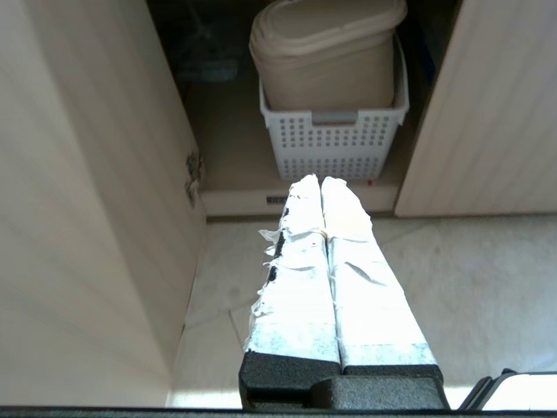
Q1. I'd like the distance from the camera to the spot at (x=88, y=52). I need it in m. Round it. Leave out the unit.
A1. 0.41

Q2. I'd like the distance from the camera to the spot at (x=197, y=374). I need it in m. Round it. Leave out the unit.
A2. 0.69

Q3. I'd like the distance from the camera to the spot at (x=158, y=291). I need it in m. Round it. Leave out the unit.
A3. 0.60

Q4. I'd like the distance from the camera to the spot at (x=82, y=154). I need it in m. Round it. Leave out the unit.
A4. 0.40

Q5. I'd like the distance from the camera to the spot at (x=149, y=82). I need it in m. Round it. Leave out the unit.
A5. 0.55

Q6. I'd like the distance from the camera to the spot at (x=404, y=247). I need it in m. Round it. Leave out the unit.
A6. 0.81

